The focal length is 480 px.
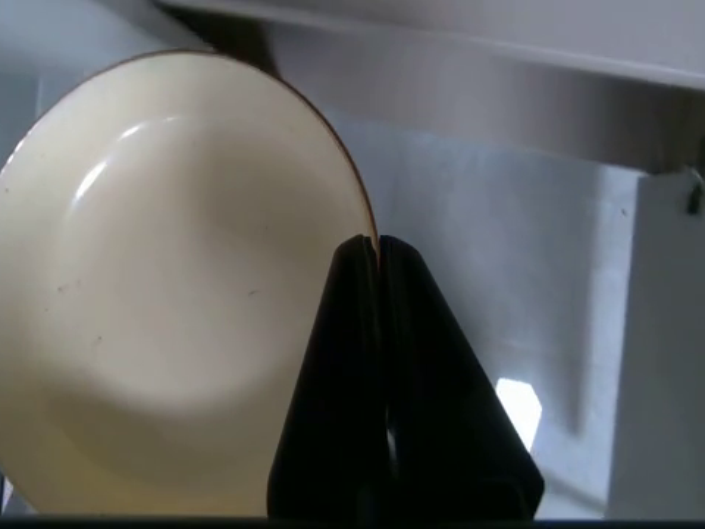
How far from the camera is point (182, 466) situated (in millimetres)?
162

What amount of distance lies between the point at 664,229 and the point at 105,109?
0.54 m

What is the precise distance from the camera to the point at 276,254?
16.3 cm

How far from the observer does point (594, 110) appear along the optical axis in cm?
53.4

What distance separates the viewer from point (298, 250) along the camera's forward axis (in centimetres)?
16.0

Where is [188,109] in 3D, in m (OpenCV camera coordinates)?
(-0.056, -0.053, 0.162)

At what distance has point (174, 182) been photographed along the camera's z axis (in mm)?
170

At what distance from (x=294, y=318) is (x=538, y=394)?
2.084 feet

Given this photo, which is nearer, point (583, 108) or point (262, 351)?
point (262, 351)

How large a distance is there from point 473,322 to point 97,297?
58.9 cm

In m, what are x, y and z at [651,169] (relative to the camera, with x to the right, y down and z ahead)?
(0.330, -0.105, 0.535)

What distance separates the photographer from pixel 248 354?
167mm

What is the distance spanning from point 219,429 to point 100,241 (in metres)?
0.08

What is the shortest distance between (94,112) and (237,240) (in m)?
0.07

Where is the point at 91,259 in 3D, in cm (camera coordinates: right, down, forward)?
(-9.7, -0.2, 17.5)

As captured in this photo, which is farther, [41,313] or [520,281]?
[520,281]

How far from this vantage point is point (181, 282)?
0.17 meters

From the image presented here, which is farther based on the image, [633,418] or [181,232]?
[633,418]

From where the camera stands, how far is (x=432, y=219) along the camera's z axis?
0.67 meters

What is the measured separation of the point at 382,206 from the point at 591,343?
1.139ft

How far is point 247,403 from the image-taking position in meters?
0.17
